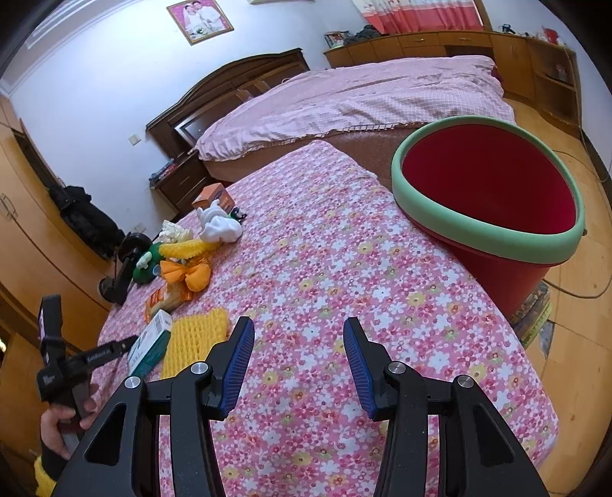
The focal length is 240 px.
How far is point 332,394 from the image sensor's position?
0.448 feet

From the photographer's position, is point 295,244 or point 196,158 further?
point 196,158

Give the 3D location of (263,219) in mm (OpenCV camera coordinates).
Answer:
(-50, -56, 310)

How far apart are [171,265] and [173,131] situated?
6.774 ft

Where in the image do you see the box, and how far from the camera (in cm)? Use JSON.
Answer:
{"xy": [151, 344], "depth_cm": 21.3}

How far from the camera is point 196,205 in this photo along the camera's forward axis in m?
0.354

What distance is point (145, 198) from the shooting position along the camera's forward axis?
171.0 centimetres

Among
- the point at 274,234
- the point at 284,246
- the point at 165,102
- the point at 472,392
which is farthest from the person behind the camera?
the point at 165,102

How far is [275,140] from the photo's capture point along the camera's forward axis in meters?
0.968

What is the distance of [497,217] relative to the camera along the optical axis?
0.289 m

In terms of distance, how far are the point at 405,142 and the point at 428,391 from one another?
0.278 meters

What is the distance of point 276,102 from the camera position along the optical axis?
1.539m

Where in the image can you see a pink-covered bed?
(344, 96)

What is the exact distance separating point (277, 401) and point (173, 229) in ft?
0.929

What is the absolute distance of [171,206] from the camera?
5.824 feet

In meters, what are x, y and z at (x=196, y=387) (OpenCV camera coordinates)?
(-0.035, 0.042, 0.065)

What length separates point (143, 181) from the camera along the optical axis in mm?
1648

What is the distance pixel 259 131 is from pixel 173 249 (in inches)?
41.60

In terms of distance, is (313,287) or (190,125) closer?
(313,287)
